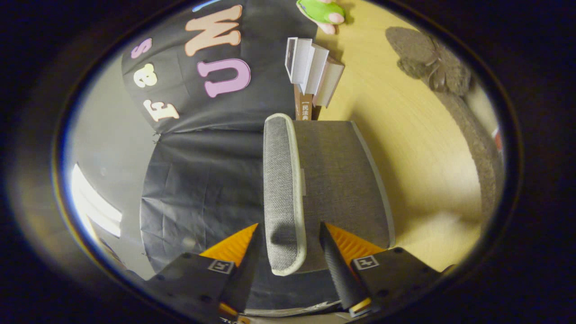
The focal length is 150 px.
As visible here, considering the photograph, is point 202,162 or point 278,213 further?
point 202,162

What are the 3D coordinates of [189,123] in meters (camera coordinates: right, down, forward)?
(-0.871, -0.430, 0.987)

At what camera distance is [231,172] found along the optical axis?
907 millimetres

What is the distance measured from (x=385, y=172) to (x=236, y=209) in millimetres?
812

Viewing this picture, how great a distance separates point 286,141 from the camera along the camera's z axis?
0.562 feet

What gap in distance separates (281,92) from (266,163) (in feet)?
2.669

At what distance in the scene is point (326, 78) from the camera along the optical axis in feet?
0.937

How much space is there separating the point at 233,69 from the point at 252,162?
689mm

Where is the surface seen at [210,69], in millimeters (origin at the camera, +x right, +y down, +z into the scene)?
(-469, -653, 563)

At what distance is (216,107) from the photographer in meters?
0.878

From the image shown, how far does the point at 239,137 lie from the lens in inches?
40.70

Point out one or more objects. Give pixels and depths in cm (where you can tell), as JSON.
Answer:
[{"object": "grey fabric storage box", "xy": [342, 180], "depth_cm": 18.1}, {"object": "lid", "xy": [283, 193], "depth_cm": 14.4}, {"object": "green toy", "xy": [321, 11]}]

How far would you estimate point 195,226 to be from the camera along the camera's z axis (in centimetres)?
72.6

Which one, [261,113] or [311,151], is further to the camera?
[261,113]

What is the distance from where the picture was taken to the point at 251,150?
3.265ft

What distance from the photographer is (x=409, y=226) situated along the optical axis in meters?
0.134

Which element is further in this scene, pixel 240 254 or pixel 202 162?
pixel 202 162

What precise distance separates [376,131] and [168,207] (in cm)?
124.3
